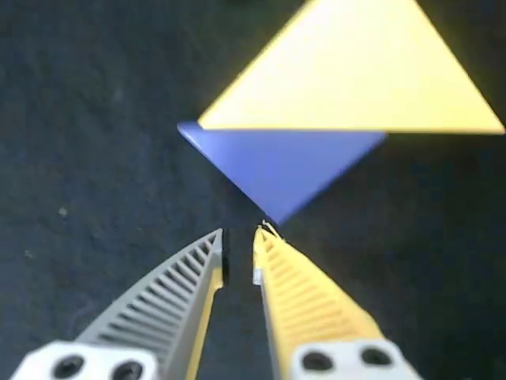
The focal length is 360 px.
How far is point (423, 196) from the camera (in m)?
0.136
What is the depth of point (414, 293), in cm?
15.4
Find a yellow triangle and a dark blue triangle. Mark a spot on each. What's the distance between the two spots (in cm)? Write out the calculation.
Yellow triangle: pixel (356, 71), depth ~ 11.6 cm
Dark blue triangle: pixel (281, 165), depth ~ 12.9 cm
Gap in the image plane ~ 3.7 cm
Depth gap = 12.9 - 11.6 = 1.3 cm
Total distance = sqrt(gap in the image plane**2 + depth gap**2) = sqrt(3.7**2 + 1.3**2) = 3.9 cm
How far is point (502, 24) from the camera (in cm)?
11.4
